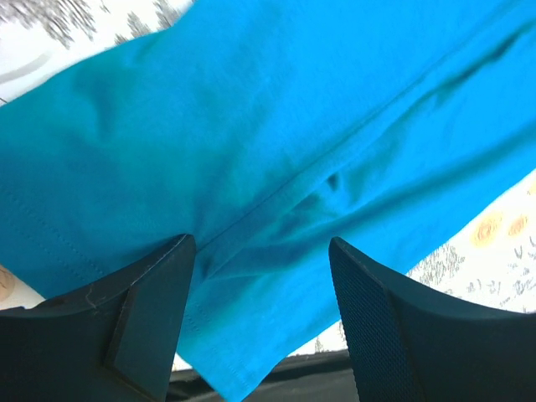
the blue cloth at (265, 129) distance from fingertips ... 5.1 cm
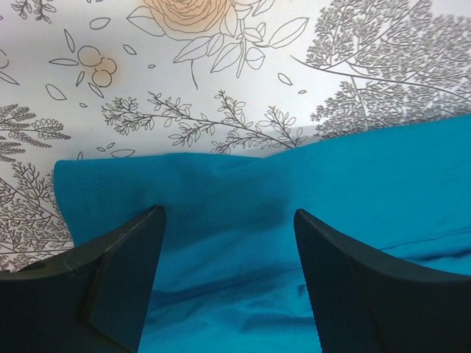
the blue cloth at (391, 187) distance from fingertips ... 9.8 cm
